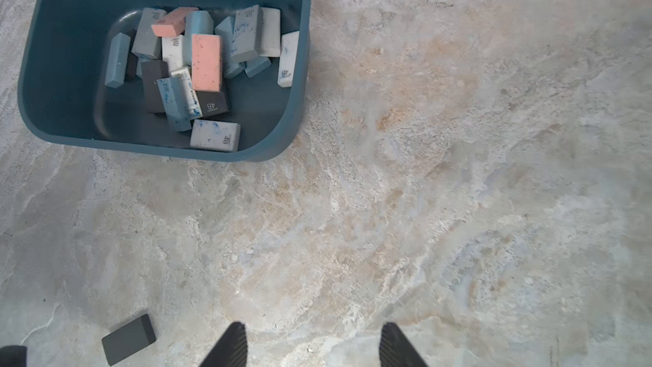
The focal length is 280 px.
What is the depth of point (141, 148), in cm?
21.0
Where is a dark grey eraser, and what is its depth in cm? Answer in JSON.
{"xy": [134, 336], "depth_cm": 25.3}
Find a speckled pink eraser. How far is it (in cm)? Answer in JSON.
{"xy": [206, 44], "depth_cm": 24.4}
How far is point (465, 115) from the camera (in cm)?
23.7
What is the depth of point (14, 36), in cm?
33.4
